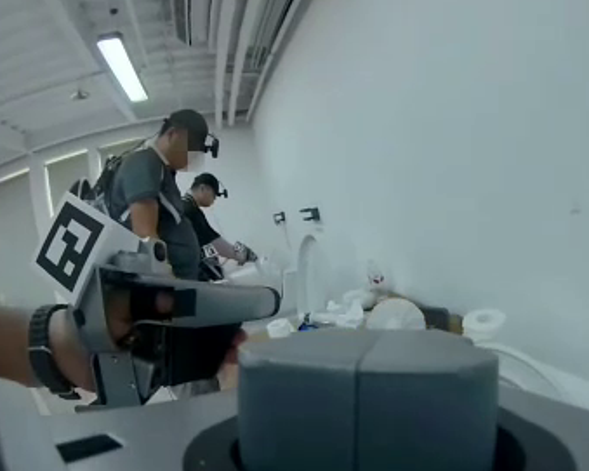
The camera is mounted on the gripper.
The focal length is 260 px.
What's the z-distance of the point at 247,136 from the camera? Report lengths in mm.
The camera is 3719 mm from the point at 247,136.
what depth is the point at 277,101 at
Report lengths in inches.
The point at 277,101 sits about 92.3 in away.
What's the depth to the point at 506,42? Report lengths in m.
It's about 0.436 m away.
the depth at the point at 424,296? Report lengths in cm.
94.9 cm.
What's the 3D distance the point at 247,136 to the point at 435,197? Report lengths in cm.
About 337.0 cm apart.
